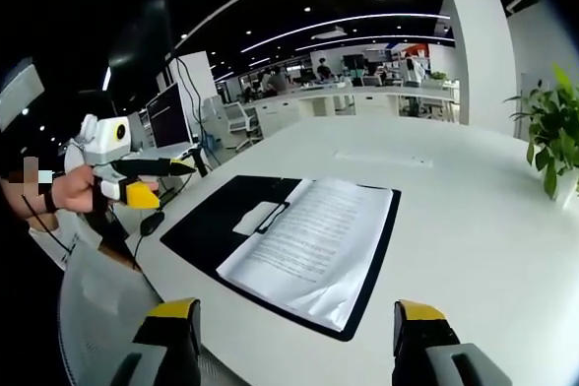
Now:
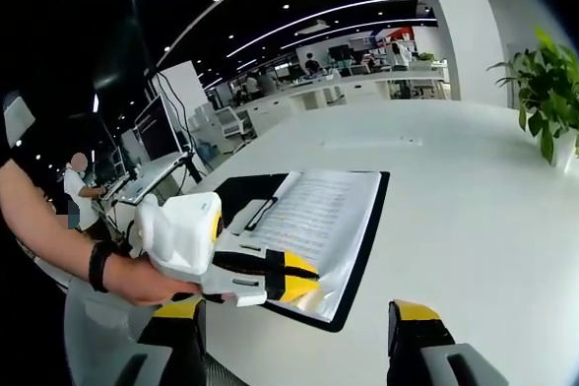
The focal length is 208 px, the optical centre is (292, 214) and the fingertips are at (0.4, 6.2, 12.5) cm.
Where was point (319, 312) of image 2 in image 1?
[330, 321]
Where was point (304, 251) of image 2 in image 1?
[316, 258]
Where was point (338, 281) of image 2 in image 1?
[350, 291]
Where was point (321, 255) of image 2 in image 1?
[333, 263]
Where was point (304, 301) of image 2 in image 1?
[315, 308]
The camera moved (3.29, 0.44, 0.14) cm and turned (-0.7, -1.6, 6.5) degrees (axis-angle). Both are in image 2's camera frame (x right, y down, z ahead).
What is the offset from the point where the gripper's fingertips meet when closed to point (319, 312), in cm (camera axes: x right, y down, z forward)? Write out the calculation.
Same point in image 1: (330, 321)
Lens distortion: too large to triangulate
Depth by eye: about 20.5 cm
Right of the camera: about 2.9 cm
Down from the camera: about 10.6 cm
From the fingertips = (right, down, depth) - fingertips = (2.9, 10.6, 20.5) - (0.4, 6.2, 12.5) = (2.5, 4.4, 8.0) cm
Between the fingers? no
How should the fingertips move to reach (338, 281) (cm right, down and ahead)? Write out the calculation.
Same point in image 1: (350, 291)
Lens distortion: too large to triangulate
Depth by eye: about 22.8 cm
Right of the camera: about 5.3 cm
Down from the camera: about 7.7 cm
From the fingertips = (right, down, depth) - fingertips = (5.3, 7.7, 22.8) - (0.4, 6.2, 12.5) = (4.9, 1.5, 10.3) cm
Between the fingers? no
